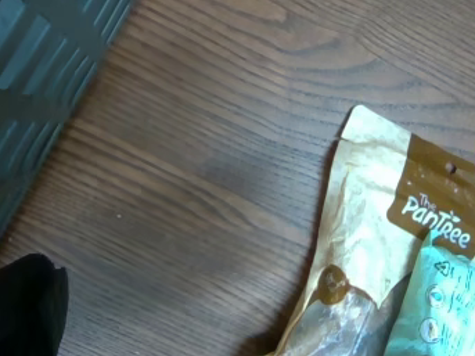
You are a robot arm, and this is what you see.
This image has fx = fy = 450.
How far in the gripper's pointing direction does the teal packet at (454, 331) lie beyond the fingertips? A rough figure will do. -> 4 inches
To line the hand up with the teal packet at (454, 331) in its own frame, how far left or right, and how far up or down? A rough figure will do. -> Right: 4 inches, down: 6 inches
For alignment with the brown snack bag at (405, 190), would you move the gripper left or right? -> Right
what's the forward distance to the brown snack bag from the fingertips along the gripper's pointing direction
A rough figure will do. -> 6 inches
